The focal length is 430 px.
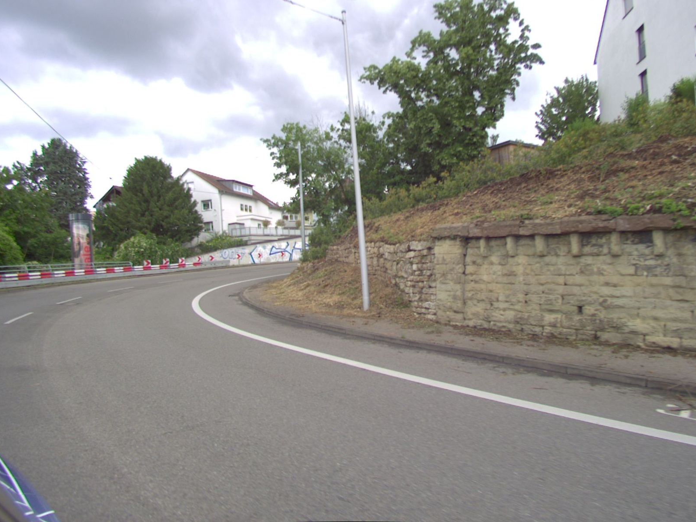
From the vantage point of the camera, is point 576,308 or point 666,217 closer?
point 666,217

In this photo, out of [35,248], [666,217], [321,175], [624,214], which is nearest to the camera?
[666,217]

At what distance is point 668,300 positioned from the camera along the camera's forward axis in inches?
270

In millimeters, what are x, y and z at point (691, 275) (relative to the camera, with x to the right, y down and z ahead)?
(5379, 217, 6712)

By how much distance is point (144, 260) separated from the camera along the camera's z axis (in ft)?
140

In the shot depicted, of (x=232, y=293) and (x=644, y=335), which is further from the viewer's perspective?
(x=232, y=293)

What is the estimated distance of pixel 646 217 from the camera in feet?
22.8

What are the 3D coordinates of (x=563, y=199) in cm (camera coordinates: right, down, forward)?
(459, -128, 918)

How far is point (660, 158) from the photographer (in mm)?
9120

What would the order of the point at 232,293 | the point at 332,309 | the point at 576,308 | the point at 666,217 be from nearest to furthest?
the point at 666,217 → the point at 576,308 → the point at 332,309 → the point at 232,293

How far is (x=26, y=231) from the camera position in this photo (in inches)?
1962

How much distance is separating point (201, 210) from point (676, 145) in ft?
176

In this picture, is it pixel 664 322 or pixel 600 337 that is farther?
pixel 600 337

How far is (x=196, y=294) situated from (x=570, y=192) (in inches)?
730

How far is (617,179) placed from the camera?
919 cm

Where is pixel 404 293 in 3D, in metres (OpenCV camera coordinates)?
(1.53, 0.86, 11.77)

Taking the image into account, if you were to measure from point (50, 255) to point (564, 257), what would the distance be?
6090 centimetres

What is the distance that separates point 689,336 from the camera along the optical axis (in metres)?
6.62

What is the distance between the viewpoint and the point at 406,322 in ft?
34.3

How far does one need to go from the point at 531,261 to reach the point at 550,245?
0.46 meters

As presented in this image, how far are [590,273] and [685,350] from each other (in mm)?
1780

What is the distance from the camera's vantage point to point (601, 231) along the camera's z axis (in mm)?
7629

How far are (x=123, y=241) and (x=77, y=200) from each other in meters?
22.5
